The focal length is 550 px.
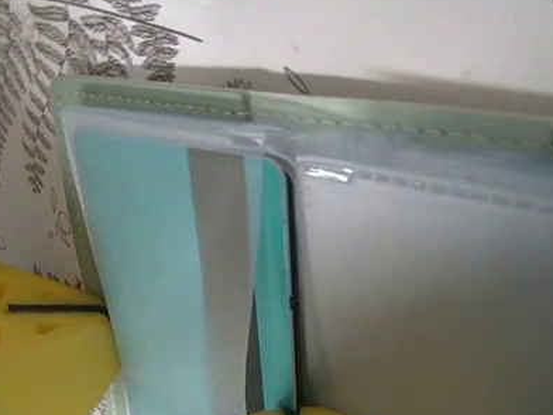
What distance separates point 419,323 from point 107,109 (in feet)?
0.225

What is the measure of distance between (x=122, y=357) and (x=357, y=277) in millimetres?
72

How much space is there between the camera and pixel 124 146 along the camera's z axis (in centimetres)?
10.2

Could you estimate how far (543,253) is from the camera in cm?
6.4

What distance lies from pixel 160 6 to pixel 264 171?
0.126ft

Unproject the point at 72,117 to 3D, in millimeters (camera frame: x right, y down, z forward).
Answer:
(-40, -18, 110)

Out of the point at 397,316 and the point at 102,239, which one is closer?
the point at 397,316

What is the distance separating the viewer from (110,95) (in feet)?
0.367

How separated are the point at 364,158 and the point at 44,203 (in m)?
0.103

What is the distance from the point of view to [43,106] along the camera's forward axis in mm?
134

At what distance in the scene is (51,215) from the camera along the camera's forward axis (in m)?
0.146

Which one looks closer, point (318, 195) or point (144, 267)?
point (318, 195)

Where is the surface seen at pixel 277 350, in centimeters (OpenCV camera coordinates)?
(0.0, 2.4, 9.2)

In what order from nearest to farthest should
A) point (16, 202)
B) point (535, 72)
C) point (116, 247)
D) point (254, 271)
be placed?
point (535, 72), point (254, 271), point (116, 247), point (16, 202)

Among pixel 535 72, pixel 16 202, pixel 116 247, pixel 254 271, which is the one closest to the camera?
pixel 535 72

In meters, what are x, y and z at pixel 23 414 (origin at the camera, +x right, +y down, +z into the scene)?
(-0.050, 0.040, 0.106)

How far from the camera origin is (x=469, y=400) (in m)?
0.075

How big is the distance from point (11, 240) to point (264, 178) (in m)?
0.115

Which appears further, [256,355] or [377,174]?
[256,355]

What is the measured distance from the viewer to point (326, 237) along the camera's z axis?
0.269ft

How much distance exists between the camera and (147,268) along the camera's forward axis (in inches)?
4.29

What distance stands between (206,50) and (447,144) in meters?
0.046

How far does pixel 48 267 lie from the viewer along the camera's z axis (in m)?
0.156
